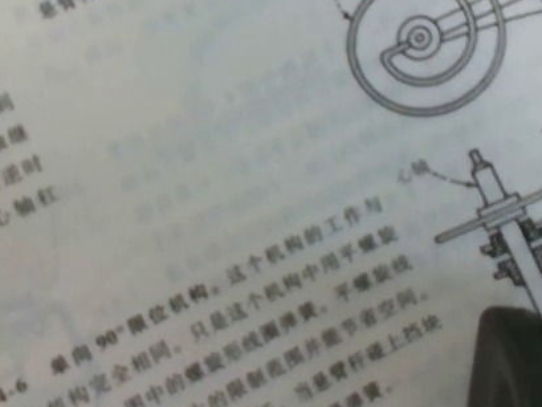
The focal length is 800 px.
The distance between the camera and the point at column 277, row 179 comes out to 5 inches.
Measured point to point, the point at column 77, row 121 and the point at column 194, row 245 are 1 inch apart.
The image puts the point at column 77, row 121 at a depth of 5 inches.
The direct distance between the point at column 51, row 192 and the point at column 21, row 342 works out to 1 inch.
